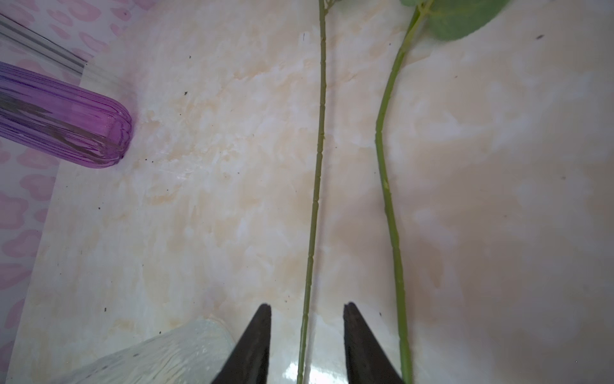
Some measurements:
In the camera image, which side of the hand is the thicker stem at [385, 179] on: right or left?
right
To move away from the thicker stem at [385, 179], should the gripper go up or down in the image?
down
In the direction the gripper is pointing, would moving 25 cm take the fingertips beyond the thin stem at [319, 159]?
yes
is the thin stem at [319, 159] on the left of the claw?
no
